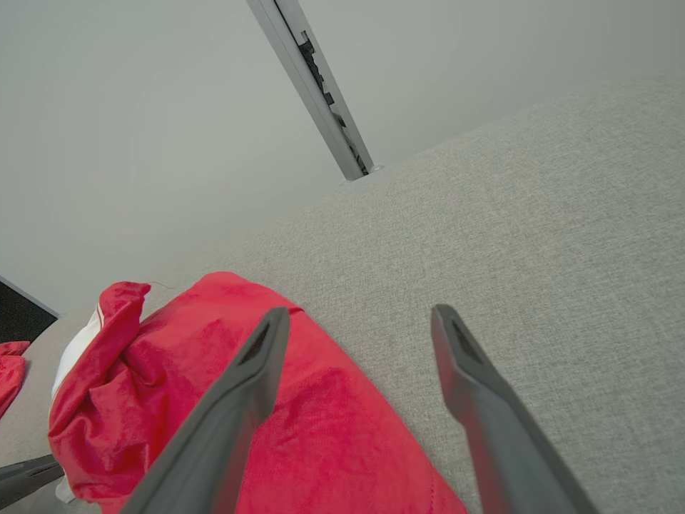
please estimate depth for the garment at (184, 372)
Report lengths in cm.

25.0 cm

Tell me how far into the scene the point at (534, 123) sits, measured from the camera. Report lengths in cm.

35.4 cm

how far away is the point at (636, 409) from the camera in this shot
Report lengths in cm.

14.1 cm

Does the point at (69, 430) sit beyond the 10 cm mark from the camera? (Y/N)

Y

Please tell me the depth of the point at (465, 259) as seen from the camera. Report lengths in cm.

24.8 cm

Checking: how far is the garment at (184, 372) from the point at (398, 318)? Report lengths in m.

0.158 m

